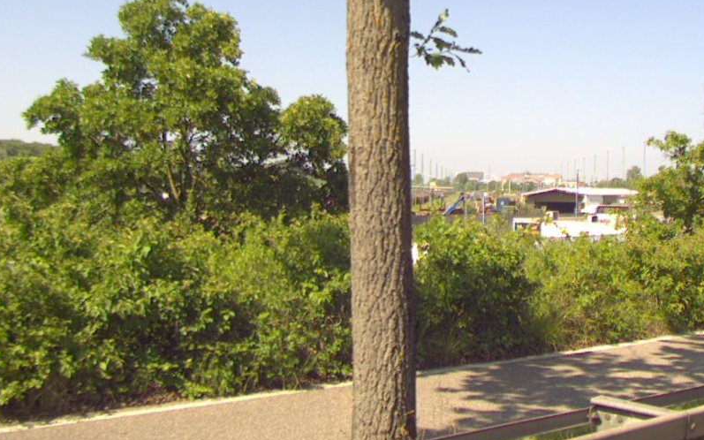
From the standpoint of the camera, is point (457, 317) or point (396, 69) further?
point (457, 317)

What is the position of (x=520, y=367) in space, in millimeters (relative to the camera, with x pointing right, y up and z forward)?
(1569, -1312, 8107)

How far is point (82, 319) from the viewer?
614 centimetres

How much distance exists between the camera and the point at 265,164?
1357 cm

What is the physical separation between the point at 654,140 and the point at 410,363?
15.1m

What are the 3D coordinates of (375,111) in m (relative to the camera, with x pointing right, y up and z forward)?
(0.09, 0.41, 3.45)

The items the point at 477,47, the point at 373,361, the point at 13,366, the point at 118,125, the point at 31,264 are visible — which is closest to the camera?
the point at 477,47

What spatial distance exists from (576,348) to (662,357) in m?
0.87

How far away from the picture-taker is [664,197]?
68.2ft

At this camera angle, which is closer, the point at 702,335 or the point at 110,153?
the point at 702,335

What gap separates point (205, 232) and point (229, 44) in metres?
8.15

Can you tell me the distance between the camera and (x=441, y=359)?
807cm

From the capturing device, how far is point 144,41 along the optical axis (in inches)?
552

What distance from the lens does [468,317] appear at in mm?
8417

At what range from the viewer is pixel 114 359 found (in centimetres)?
603

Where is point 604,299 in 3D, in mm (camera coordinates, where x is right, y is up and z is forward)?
(3055, -934, 10564)

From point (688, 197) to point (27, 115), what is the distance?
14979 mm

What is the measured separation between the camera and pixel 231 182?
1498cm

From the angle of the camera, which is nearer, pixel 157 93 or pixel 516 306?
pixel 516 306

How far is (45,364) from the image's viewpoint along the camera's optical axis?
573 cm

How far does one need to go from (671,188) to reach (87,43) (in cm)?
1366

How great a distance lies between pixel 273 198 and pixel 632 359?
690cm

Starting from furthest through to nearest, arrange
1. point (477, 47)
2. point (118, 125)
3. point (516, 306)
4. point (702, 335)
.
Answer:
point (118, 125) → point (702, 335) → point (516, 306) → point (477, 47)
